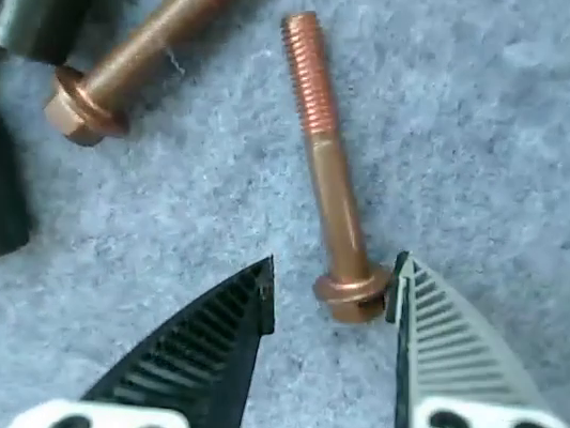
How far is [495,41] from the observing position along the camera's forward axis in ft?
0.359

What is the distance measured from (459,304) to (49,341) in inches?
4.55

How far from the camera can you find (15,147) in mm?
126

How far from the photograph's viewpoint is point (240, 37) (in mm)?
113

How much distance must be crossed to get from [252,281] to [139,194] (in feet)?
0.128

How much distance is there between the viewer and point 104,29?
11.5 cm

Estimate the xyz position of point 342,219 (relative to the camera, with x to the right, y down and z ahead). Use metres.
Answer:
(0.014, 0.001, 0.119)

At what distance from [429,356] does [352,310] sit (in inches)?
1.40

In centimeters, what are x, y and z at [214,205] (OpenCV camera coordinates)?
(-1.9, -0.2, 12.7)

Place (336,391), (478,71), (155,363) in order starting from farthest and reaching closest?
(336,391)
(478,71)
(155,363)

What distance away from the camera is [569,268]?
125 millimetres

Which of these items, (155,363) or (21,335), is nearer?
(155,363)

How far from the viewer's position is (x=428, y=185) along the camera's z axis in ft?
0.400

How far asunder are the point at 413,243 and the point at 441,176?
0.019 meters

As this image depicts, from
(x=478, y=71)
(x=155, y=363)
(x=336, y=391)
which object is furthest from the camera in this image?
(x=336, y=391)

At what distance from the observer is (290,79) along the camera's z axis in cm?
11.6

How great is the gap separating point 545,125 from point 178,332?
0.097 metres

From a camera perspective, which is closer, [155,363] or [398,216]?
[155,363]

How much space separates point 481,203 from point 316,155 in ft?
0.147

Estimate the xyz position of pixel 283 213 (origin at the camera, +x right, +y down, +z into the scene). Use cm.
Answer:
(0.0, 0.0, 12.7)

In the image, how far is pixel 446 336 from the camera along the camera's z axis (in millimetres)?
94

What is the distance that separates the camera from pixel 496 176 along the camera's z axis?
0.393 feet

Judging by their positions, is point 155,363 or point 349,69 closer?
point 155,363
